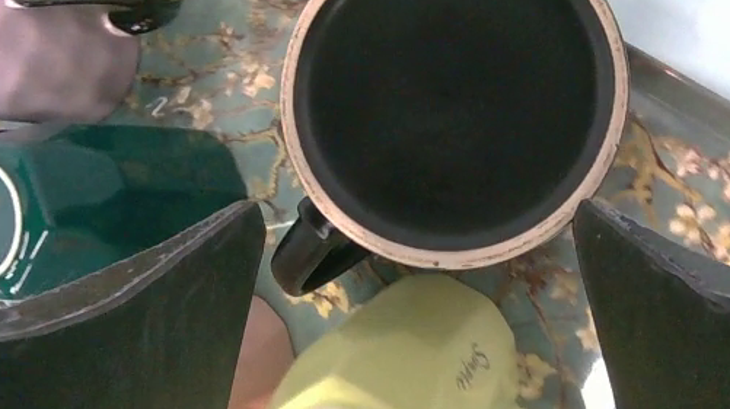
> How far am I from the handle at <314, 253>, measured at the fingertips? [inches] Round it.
2 inches.
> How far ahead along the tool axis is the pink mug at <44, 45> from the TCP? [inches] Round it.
5 inches.
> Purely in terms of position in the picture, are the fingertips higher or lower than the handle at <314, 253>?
Higher.
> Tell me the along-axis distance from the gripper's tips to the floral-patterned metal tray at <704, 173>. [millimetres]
64 millimetres.
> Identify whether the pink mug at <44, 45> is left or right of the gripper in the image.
Left.
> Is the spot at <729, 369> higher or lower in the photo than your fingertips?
Lower.
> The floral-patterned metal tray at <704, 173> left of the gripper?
Nope.
